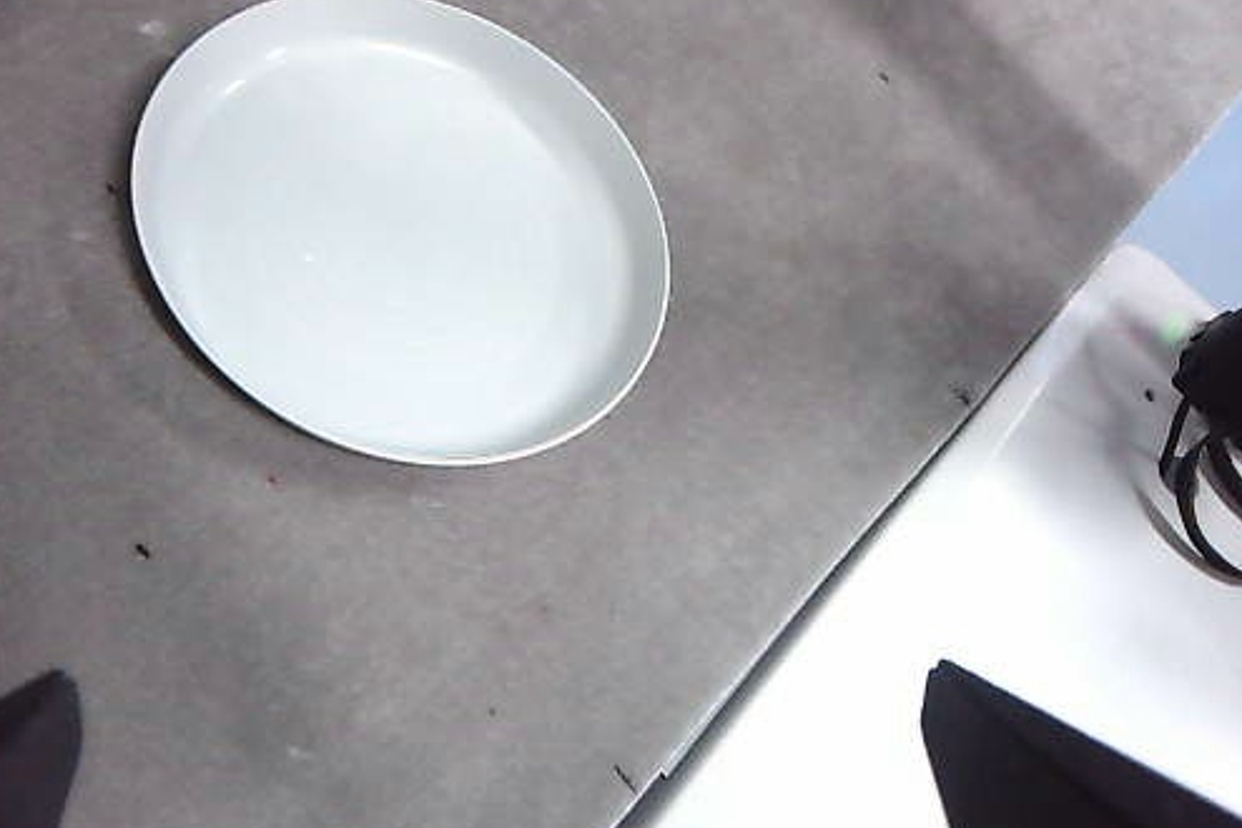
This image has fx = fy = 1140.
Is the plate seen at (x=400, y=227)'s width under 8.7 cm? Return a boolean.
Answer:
false
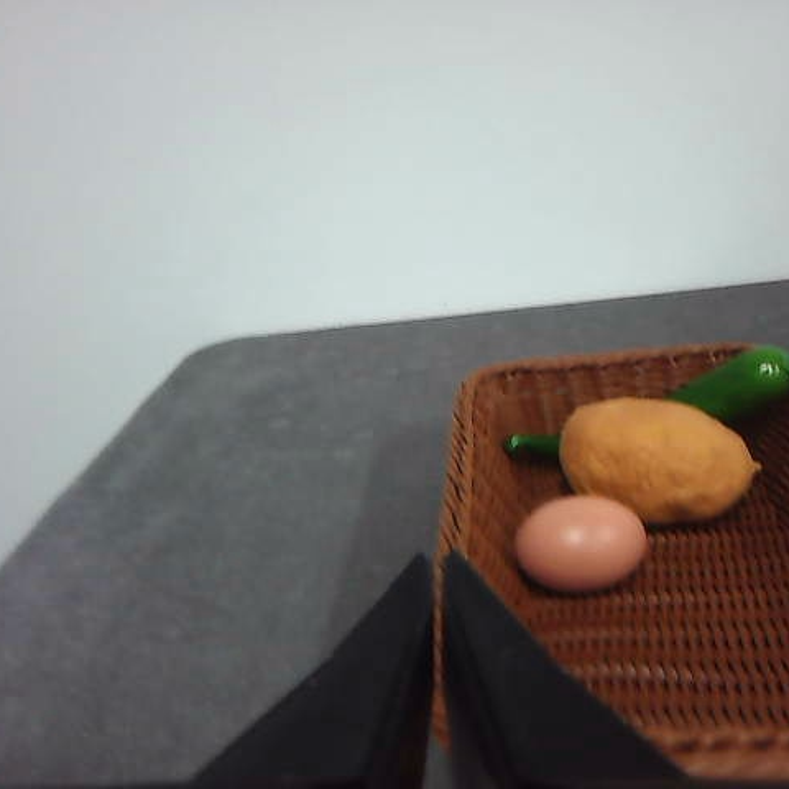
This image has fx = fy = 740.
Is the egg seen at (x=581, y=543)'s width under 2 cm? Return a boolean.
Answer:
false
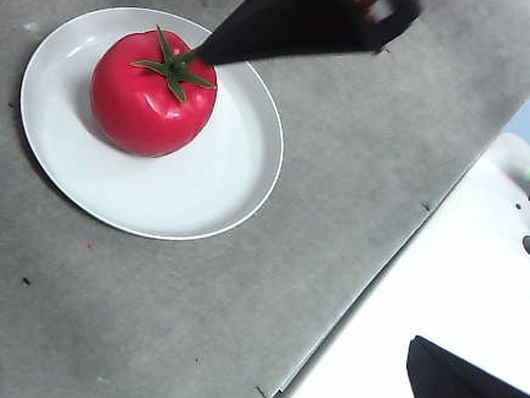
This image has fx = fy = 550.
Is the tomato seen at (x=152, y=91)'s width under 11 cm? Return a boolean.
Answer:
true
